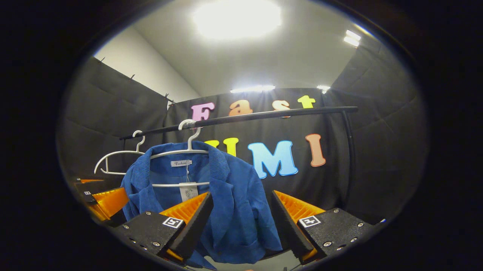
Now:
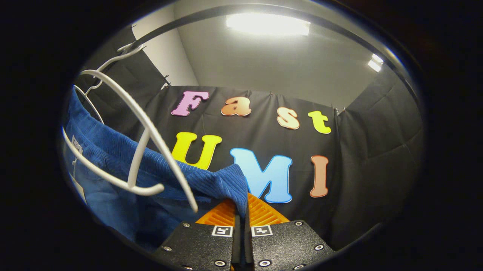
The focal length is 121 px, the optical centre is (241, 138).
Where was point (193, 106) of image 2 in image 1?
[205, 117]
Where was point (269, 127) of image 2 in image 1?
[270, 120]
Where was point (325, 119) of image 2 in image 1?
[313, 101]
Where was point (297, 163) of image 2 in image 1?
[296, 143]
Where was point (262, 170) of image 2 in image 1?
[272, 154]
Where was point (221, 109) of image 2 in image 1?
[228, 114]
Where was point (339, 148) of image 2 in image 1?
[329, 123]
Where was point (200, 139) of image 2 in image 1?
[222, 143]
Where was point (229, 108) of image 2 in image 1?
[234, 112]
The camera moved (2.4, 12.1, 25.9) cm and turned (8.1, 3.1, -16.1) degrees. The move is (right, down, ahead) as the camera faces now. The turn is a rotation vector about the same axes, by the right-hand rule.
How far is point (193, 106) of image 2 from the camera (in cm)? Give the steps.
Match in image 1: (205, 117)
Lens distortion: too large to triangulate
Depth ≈ 89.4 cm
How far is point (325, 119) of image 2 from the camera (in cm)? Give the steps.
Match in image 1: (313, 101)
Lens distortion: too large to triangulate
Depth ≈ 81.7 cm
